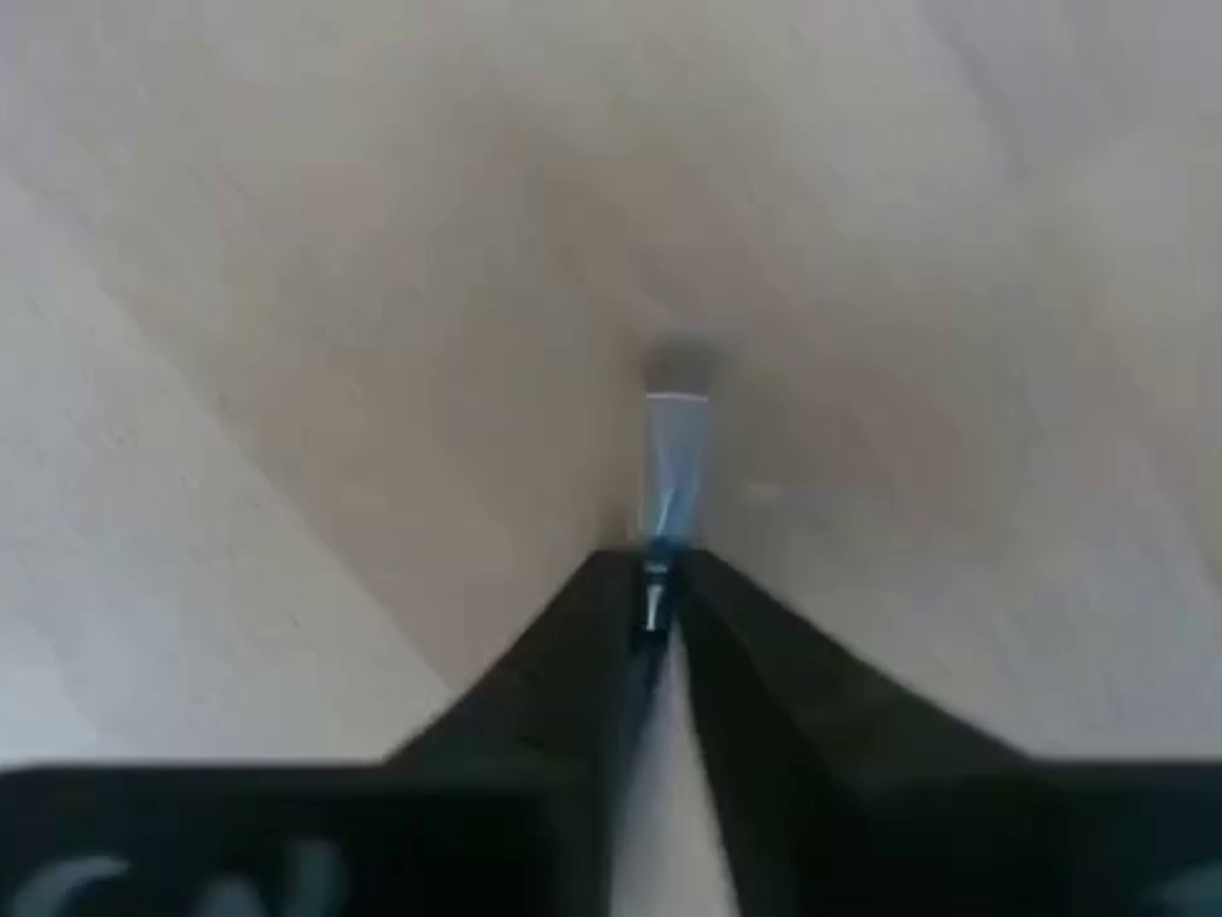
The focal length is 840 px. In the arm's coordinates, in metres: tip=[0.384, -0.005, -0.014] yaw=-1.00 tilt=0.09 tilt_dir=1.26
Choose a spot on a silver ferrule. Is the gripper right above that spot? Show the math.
Silver ferrule: pixel (668, 505)
Where the gripper would land: (660, 601)
Error right in the image ~ 0.000 m
Error up in the image ~ 0.022 m
Image right, in the arm's axes = (cos(yaw), sin(yaw)) = (cos(-1.00), sin(-1.00)) = (0.540, -0.841)
Image up, in the arm's axes = (-sin(yaw), cos(yaw)) = (0.841, 0.540)
Move = error right * image right + error up * image up = 0.000 * (0.540, -0.841) + 0.022 * (0.841, 0.540) = (0.019, 0.012) m
Goal = tip + move = (0.384, -0.005) + (0.019, 0.012) = (0.403, 0.007) m
Length of the move = sqrt(0.019**2 + 0.012**2) = 0.022 m
Lined up (within 0.02 m)? 0.022 >= 0.02, so no
